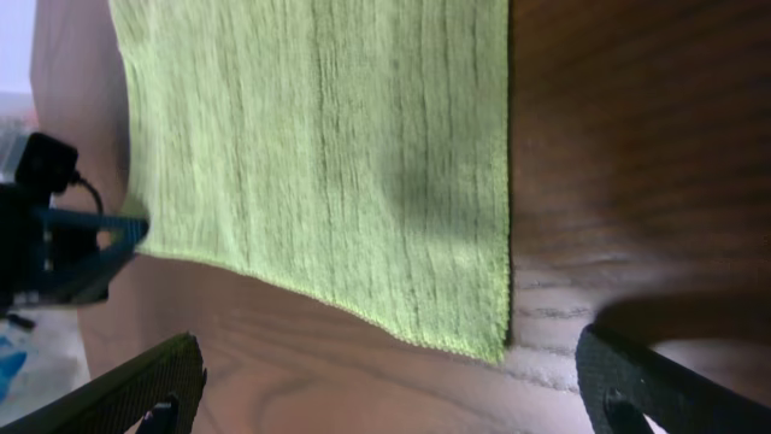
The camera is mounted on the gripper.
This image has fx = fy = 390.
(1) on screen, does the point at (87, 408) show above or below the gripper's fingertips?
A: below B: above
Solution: A: below
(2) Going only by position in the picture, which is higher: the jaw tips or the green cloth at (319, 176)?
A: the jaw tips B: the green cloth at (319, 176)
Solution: B: the green cloth at (319, 176)
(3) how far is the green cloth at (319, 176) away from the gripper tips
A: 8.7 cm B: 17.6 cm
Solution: A: 8.7 cm
